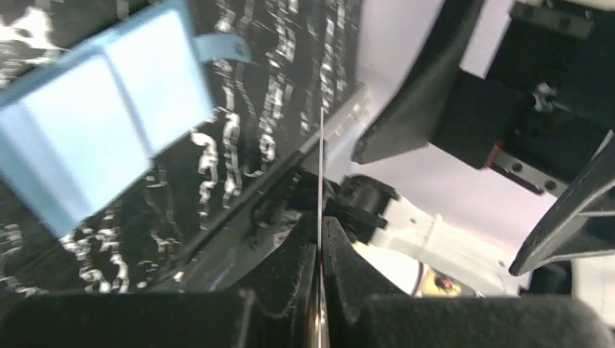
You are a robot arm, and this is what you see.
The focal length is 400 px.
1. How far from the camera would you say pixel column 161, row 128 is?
Estimated at 12.4 in.
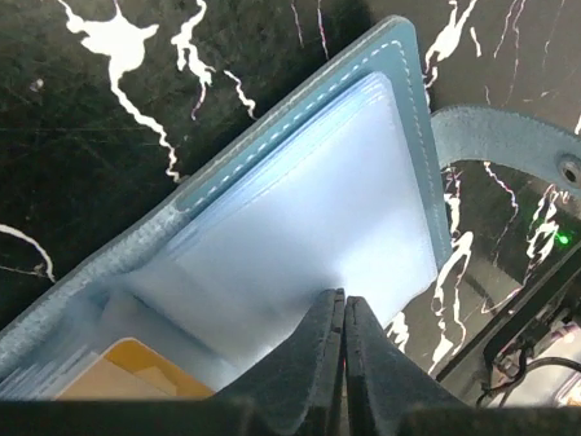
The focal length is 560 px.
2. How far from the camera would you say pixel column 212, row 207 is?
Estimated at 4.3 in.
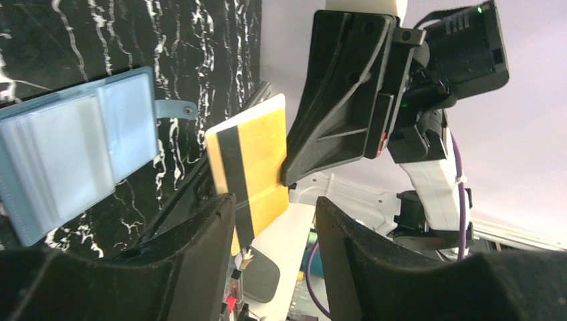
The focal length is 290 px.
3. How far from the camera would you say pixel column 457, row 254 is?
Estimated at 17.6 in.
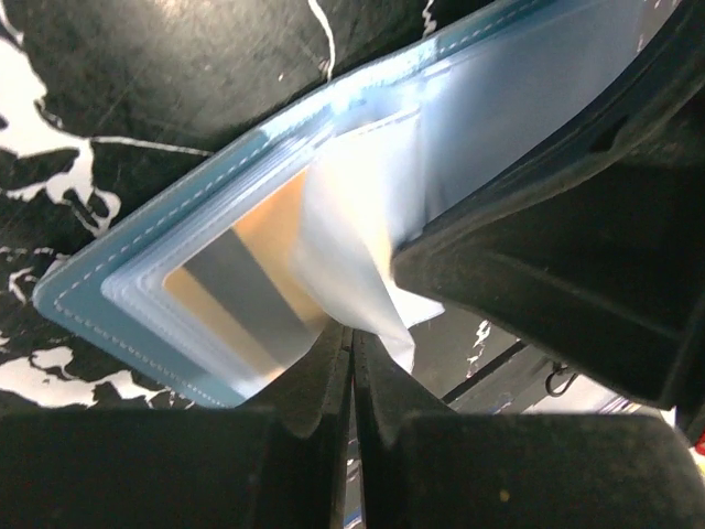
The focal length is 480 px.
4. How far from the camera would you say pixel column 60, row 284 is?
Estimated at 4.0 in.
